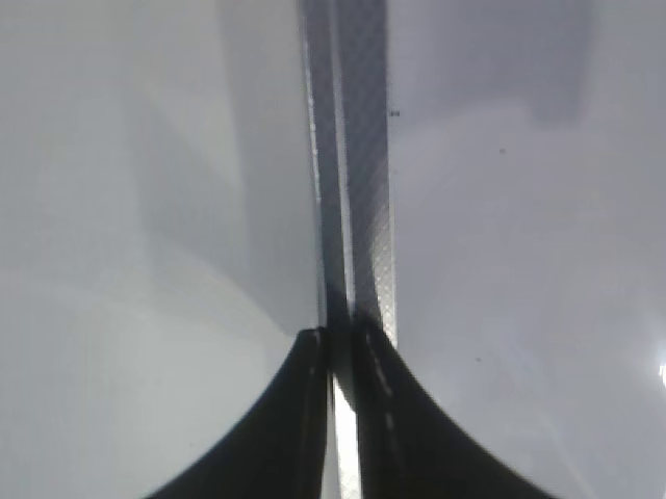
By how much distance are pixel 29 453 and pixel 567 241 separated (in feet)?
0.565

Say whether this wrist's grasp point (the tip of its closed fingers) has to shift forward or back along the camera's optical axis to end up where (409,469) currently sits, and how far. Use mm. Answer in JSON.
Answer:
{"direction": "back", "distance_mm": 54}

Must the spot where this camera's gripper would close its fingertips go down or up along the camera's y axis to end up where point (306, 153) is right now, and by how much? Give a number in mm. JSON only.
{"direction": "up", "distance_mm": 52}

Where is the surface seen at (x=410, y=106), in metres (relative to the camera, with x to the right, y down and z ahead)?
(0.019, -0.032, 0.128)

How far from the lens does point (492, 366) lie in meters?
0.158

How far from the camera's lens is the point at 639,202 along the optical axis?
0.475 ft

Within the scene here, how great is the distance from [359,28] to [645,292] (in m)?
0.115

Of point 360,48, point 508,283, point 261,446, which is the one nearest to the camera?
point 261,446

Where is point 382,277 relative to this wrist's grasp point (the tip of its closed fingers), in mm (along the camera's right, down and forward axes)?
(10, -20, 11)

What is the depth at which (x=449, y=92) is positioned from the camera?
0.421ft

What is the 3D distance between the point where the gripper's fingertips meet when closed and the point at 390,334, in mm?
23

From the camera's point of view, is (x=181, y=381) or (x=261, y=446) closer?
(x=261, y=446)

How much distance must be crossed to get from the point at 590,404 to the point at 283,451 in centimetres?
13.5

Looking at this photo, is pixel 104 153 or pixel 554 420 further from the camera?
pixel 554 420

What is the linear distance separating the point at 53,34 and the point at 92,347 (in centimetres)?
8.4

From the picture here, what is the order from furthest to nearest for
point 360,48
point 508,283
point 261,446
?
point 508,283 → point 360,48 → point 261,446

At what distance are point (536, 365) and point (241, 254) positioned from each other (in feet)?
0.317

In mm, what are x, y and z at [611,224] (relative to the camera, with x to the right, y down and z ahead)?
(79, -2, 146)

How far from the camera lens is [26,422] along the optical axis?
153 mm

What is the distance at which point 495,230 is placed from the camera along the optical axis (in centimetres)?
14.3

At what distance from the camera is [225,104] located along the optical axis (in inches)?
5.04

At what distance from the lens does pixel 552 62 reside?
12.8 centimetres

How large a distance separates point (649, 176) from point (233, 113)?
114 mm

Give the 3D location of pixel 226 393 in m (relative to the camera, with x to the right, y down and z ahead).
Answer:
(-0.032, 0.049, 0.156)

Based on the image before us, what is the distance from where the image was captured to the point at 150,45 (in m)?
0.122

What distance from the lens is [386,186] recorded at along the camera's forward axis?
127 mm

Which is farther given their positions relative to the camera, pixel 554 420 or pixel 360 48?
pixel 554 420
